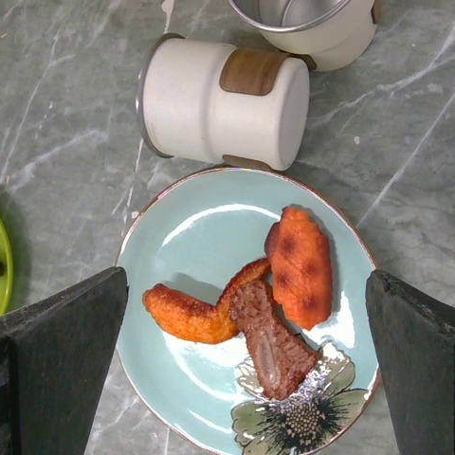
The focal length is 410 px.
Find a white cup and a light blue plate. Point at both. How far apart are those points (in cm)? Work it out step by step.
White cup: pixel (222, 94), depth ≈ 22.1 cm
Light blue plate: pixel (199, 229), depth ≈ 29.4 cm
Difference across the image ≈ 7.7 cm
Depth difference = 29.4 - 22.1 = 7.3 cm
Total distance = √(difference across the image² + depth difference²) = √(7.7² + 7.3²) = 10.6 cm
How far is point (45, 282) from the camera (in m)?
0.362
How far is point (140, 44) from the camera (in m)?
0.319
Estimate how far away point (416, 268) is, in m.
0.255
